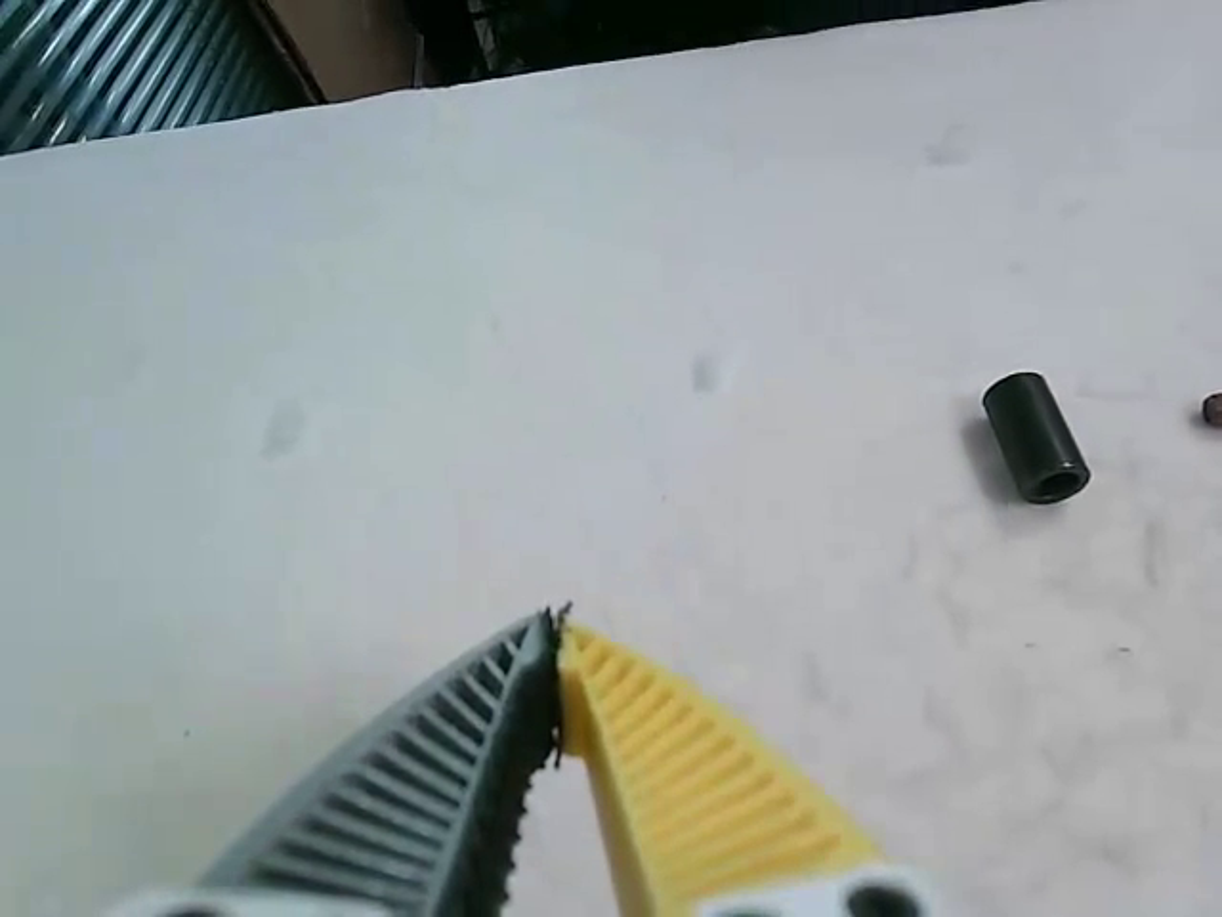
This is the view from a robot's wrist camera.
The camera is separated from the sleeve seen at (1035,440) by 9 in.
